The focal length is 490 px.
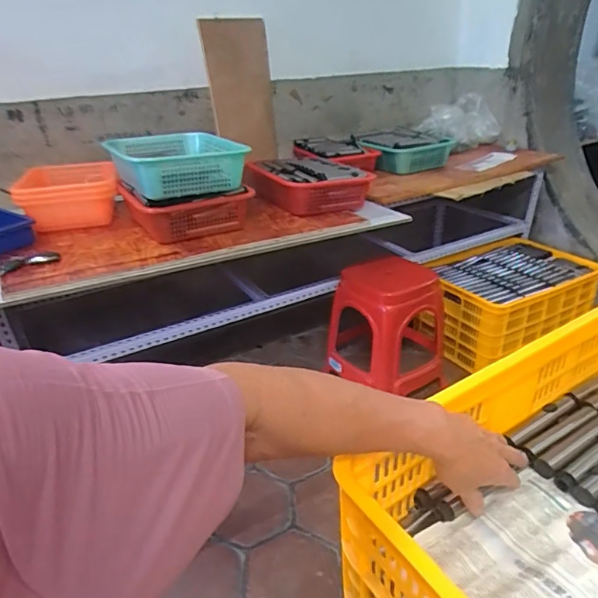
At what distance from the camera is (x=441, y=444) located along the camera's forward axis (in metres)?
0.475

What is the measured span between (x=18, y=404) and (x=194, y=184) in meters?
0.971

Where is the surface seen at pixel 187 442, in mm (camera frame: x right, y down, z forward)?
(-68, 88, 298)

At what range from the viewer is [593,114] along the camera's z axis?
217.8cm

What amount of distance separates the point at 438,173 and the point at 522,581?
1538mm

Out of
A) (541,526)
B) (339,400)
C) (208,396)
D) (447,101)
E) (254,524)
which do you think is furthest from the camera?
(447,101)

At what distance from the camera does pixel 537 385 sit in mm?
667

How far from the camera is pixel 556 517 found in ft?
1.858

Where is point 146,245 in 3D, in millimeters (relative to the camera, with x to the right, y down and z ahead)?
(-376, -132, 1196)

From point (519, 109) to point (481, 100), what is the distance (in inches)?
8.37

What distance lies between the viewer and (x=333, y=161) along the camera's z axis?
1.706 m

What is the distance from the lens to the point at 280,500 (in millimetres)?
1290

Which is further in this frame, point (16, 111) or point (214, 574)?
point (16, 111)

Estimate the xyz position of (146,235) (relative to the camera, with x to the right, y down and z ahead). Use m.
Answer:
(-0.387, -0.162, 1.237)

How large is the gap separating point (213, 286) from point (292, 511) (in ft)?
3.026

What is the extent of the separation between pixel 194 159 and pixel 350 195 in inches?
20.28

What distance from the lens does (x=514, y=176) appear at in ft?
5.816

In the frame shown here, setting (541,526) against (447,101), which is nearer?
(541,526)

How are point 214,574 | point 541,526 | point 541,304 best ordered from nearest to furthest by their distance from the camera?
point 541,526
point 214,574
point 541,304

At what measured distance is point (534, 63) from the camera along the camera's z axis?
6.269ft

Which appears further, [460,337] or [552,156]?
[552,156]

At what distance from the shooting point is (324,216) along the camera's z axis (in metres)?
1.383

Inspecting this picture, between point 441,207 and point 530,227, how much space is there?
0.431m
